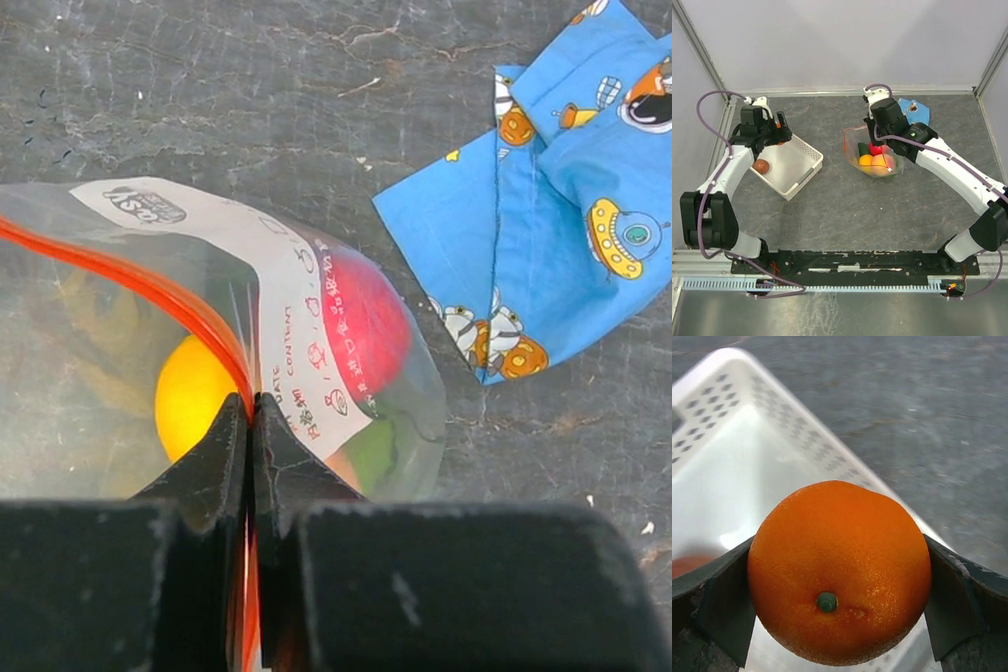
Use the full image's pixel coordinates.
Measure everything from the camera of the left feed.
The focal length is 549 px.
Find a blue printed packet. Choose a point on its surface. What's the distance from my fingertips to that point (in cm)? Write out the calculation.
Where the fingertips would meet: pixel (250, 399), depth: about 14.9 cm
Blue printed packet: pixel (566, 225), depth: about 38.8 cm
Ahead = object depth - fingertip depth = 38.8 - 14.9 = 23.9 cm
Right of the fingertips: about 22.3 cm
Down from the fingertips: about -9.8 cm
Distance = sqrt(ahead^2 + right^2 + down^2) = sqrt(23.9^2 + 22.3^2 + (-9.8)^2) = 34.1 cm
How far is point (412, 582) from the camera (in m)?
0.031
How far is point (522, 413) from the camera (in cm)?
38.5
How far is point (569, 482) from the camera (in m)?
0.384
